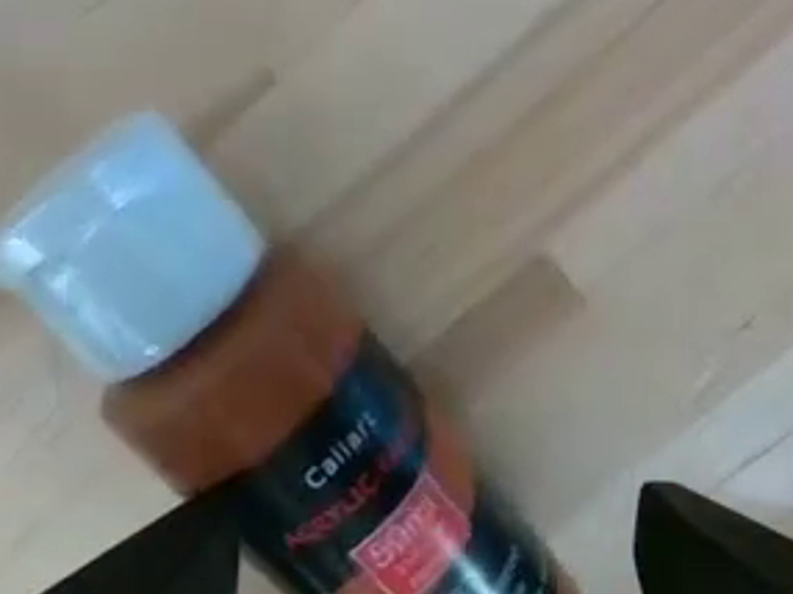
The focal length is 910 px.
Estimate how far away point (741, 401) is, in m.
0.15
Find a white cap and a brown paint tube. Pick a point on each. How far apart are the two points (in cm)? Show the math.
White cap: pixel (128, 248), depth ≈ 9.8 cm
Brown paint tube: pixel (270, 406), depth ≈ 10.3 cm
Offset across the image ≈ 2.3 cm
Depth offset = 10.3 - 9.8 = 0.5 cm
Distance = √(offset across the image² + depth offset²) = √(2.3² + 0.5²) = 2.4 cm
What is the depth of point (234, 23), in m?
0.11
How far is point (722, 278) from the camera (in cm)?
13.9
